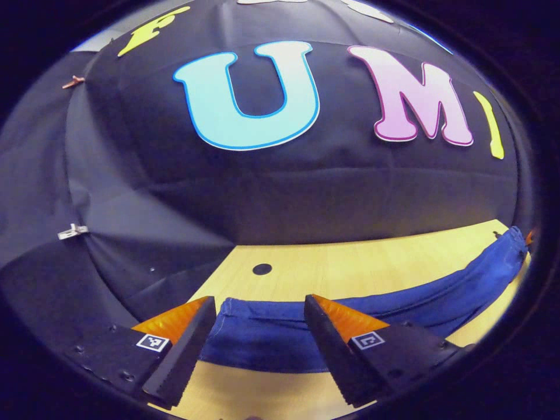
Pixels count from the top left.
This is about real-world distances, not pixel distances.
Now find how far point (156, 156) is from point (305, 268). 49.6 centimeters
How far is point (156, 156) from where the picture was taken? 38.5 centimeters
Figure out the depth difference between point (305, 268) and the closer point (232, 294) 6.7 centimeters
Point (278, 210) or point (203, 87), farther from camera? Point (278, 210)
